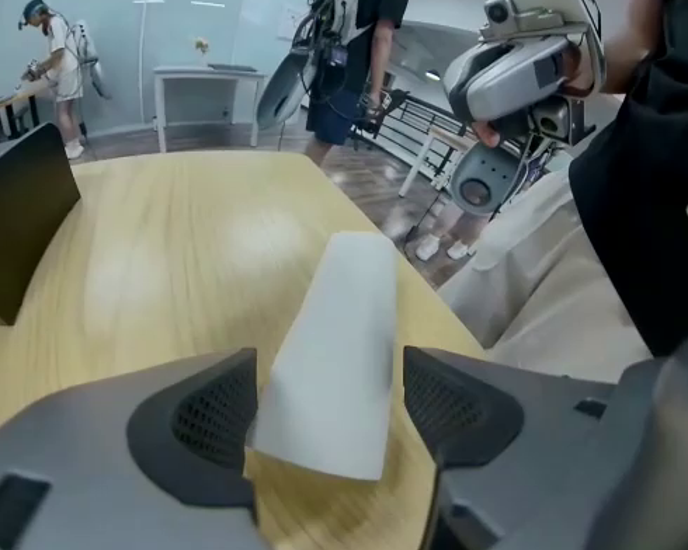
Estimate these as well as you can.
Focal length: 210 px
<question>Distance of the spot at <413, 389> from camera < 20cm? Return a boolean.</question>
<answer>true</answer>
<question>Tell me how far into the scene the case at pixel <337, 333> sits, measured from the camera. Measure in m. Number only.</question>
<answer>0.105</answer>
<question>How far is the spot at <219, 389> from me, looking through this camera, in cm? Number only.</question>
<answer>6.2</answer>
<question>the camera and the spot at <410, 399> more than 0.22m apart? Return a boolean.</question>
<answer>false</answer>
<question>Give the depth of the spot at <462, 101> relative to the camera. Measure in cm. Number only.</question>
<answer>9.3</answer>
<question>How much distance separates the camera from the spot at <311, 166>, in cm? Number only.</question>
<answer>30.5</answer>
